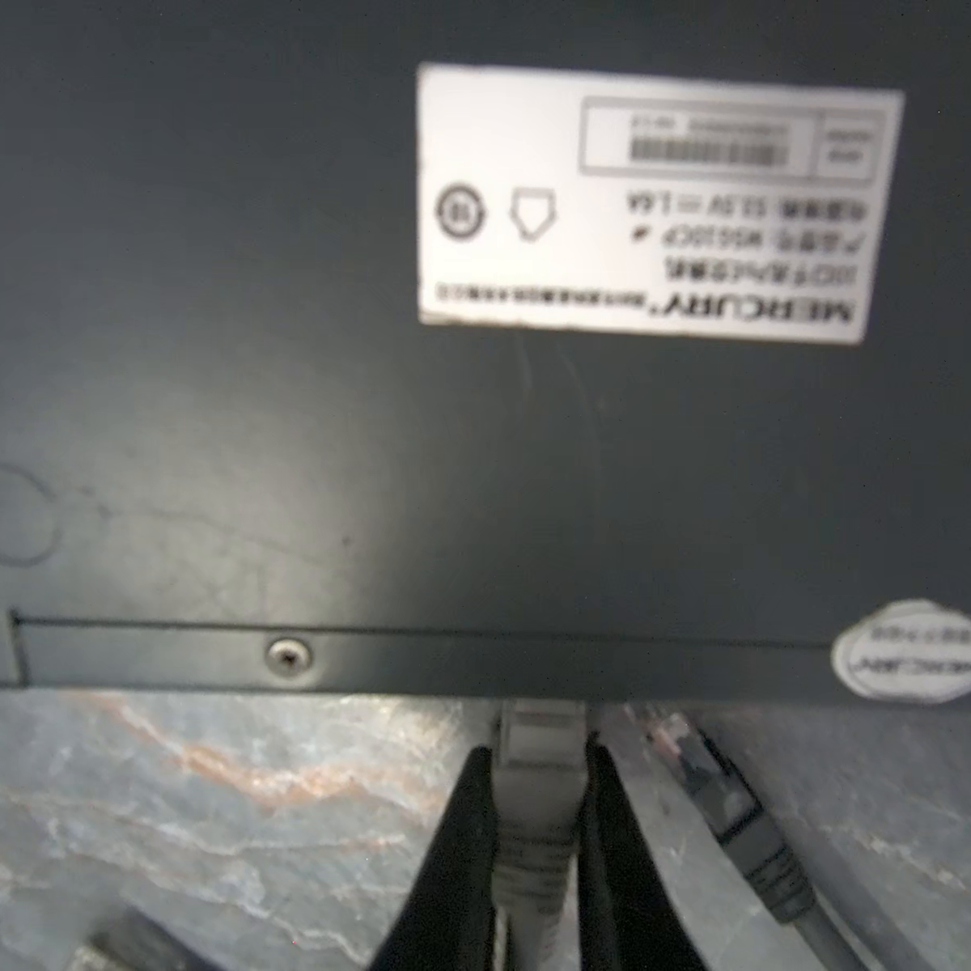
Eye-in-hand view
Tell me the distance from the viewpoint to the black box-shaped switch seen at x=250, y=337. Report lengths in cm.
5.8 centimeters.
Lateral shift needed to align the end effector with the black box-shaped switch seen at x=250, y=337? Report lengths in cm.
2.9 centimeters to the left.
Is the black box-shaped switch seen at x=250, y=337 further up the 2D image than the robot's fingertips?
Yes.
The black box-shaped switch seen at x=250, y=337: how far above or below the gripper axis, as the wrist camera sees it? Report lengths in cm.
7.3 centimeters up.
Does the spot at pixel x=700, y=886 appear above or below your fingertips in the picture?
Below.
